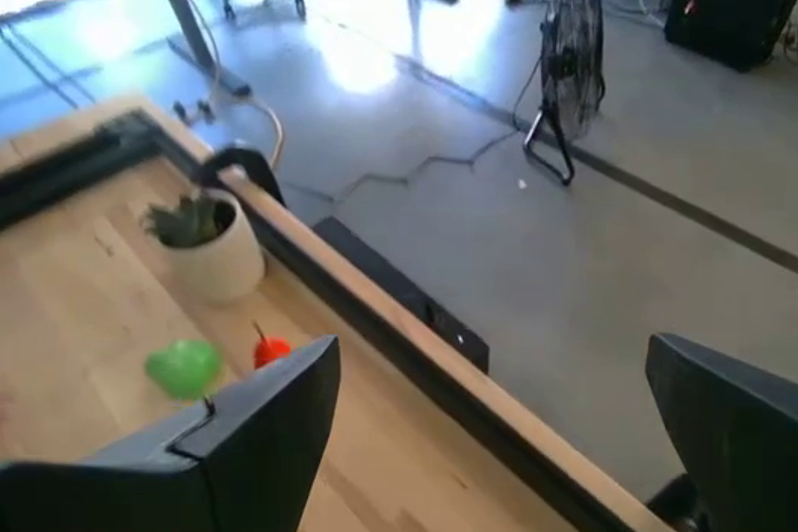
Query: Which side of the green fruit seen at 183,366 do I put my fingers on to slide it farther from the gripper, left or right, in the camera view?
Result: right
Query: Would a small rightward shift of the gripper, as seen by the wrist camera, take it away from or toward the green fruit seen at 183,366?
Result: away from
